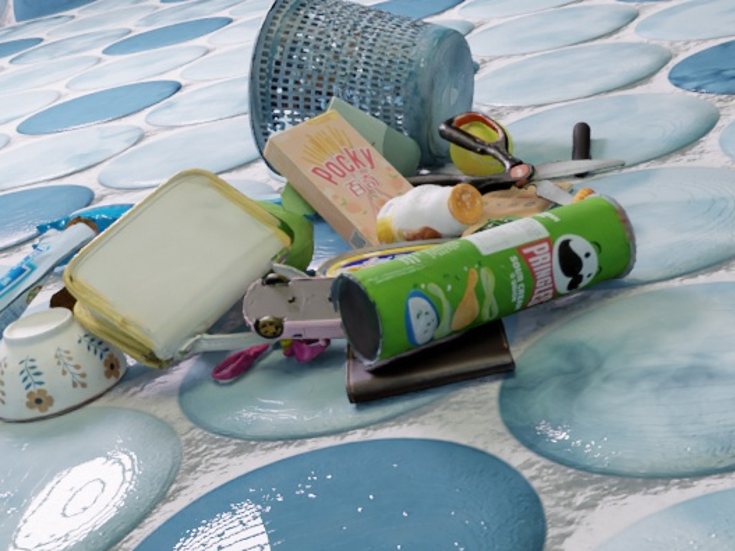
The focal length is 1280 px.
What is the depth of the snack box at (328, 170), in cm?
117.9
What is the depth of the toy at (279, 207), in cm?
116.8
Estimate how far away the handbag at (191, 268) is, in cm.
104.1
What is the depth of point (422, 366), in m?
0.940
